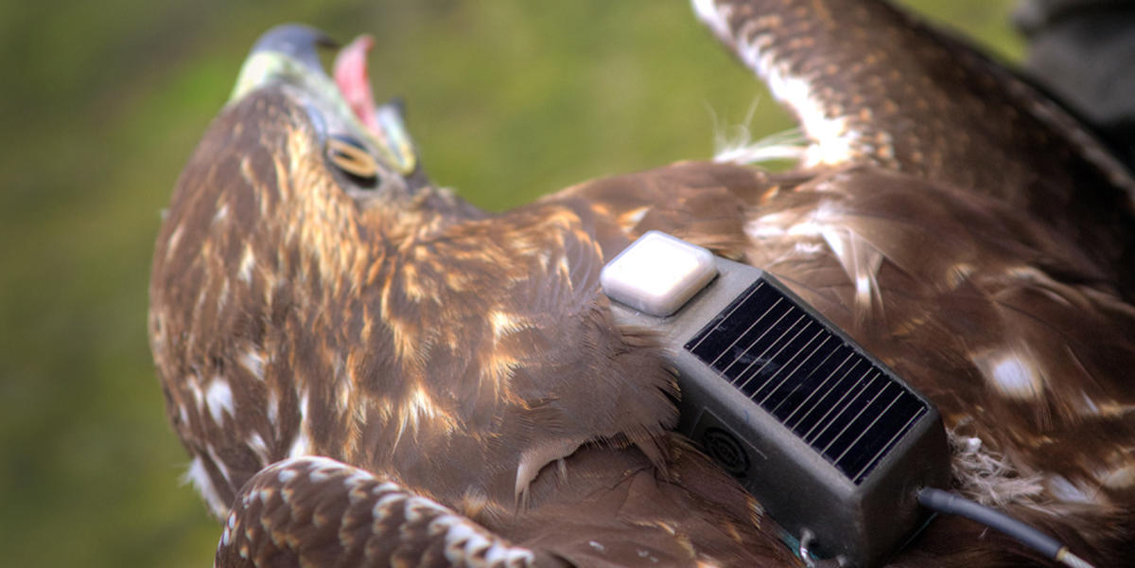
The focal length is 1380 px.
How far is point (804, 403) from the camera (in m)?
0.182
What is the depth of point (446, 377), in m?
0.209
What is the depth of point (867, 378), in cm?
18.5
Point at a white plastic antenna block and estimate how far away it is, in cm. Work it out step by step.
Pixel: (657, 274)
Edge pixels: (600, 283), (713, 263)
Size in the image = sqrt((713 - 600)^2 + (283 - 263)^2) = 115 px
Actual size ≈ 1.6 cm
Depth = focal length * actual size / size in the image = 1380 * 1.6 / 115 = 19.2 cm
